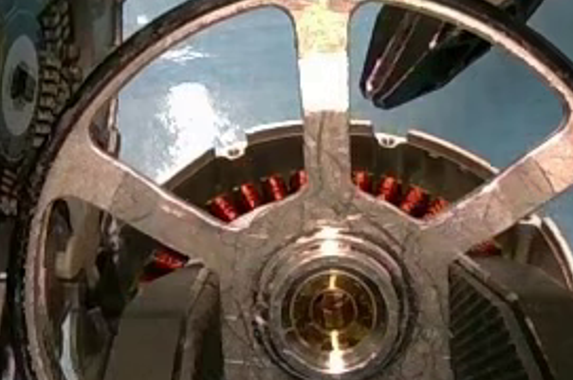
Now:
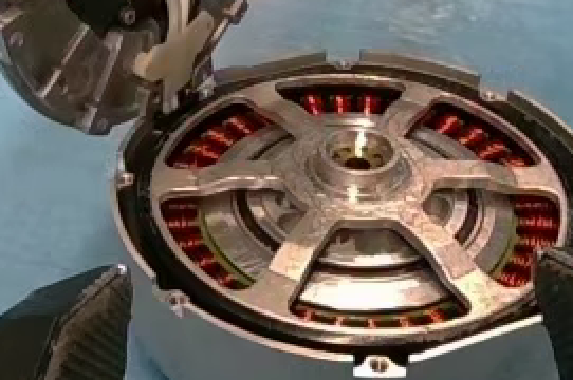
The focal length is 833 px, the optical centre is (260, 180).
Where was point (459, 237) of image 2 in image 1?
moved
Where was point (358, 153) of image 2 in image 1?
moved
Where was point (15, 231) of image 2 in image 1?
out of view
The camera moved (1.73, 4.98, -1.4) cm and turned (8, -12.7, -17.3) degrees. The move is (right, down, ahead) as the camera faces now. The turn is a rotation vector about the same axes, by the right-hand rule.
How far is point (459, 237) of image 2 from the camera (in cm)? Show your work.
In image 1: it moved, so can't triangulate
Depth by eye ~ 15.0 cm
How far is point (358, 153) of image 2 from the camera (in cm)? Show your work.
In image 1: it moved, so can't triangulate
Depth by eye ~ 16.5 cm
